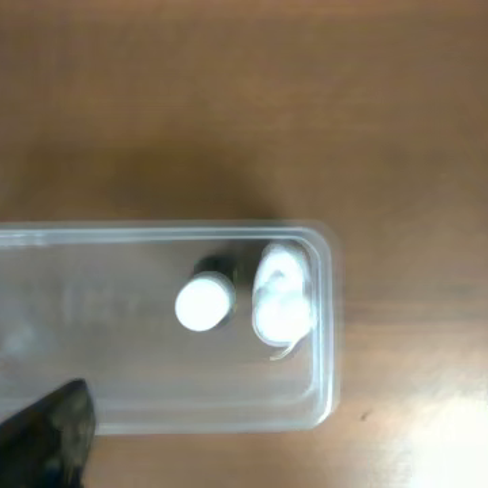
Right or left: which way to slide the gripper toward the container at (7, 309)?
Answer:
I'd say left.
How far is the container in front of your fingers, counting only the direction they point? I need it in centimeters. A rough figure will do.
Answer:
I'd say 25 centimetres.
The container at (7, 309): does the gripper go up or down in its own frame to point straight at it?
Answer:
Move the gripper down.
